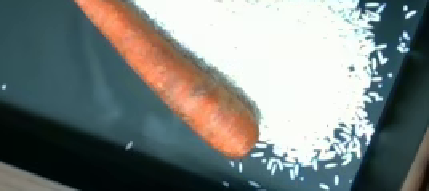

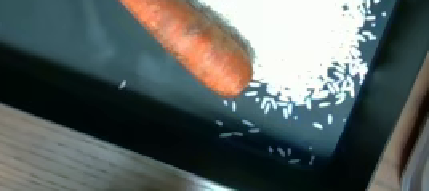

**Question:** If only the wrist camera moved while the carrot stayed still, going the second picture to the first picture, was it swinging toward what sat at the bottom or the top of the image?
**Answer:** The top

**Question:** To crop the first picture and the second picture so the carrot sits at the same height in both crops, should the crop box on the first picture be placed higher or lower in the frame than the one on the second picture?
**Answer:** Lower

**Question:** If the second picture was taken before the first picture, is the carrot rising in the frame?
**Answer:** No

